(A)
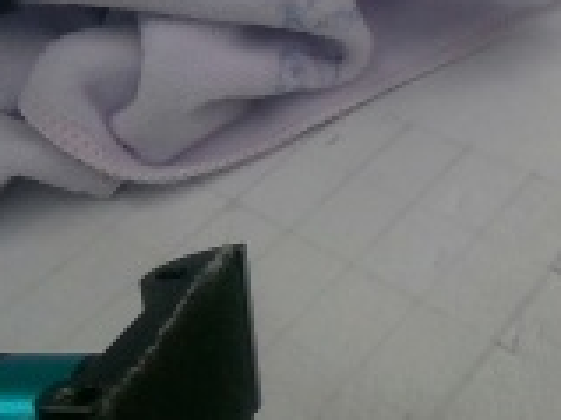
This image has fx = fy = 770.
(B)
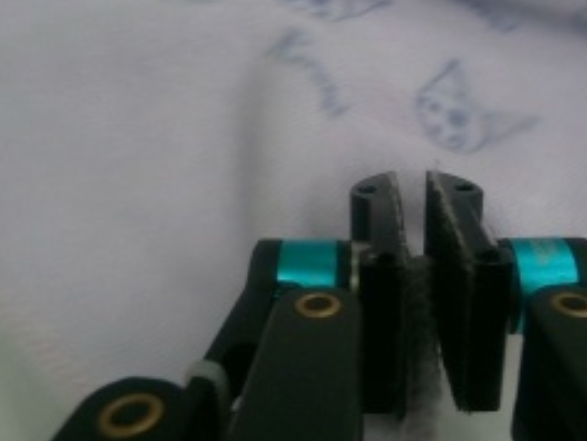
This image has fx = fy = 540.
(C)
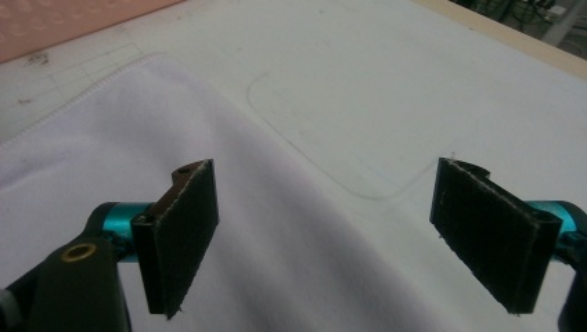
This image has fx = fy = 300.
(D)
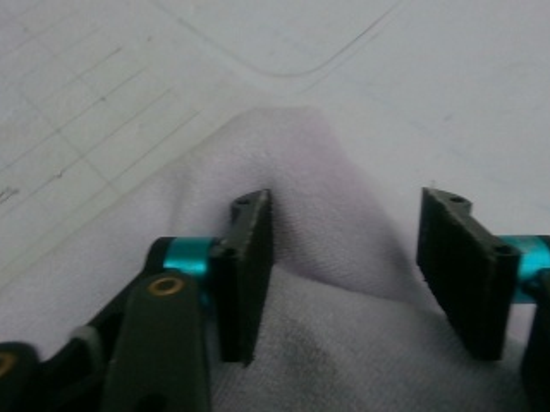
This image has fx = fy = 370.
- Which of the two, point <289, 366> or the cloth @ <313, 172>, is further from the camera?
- the cloth @ <313, 172>
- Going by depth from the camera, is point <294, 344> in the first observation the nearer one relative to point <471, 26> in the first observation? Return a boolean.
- true
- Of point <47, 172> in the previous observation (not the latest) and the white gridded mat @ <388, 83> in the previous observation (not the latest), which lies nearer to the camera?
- point <47, 172> in the previous observation (not the latest)
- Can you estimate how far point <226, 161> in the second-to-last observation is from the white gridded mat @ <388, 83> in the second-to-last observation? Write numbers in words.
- fourteen centimetres
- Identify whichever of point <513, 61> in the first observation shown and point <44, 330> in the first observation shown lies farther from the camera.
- point <513, 61> in the first observation shown
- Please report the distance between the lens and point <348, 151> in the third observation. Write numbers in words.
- twenty centimetres
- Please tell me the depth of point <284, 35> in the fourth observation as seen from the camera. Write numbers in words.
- eighteen centimetres
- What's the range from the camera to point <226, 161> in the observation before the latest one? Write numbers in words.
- twenty centimetres
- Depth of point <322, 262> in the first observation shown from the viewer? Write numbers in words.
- eighteen centimetres
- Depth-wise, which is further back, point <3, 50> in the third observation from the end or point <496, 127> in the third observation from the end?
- point <3, 50> in the third observation from the end
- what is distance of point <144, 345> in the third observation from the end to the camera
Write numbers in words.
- twelve centimetres
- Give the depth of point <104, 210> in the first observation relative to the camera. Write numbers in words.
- twenty-one centimetres
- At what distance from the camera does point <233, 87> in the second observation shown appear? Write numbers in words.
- fourteen centimetres
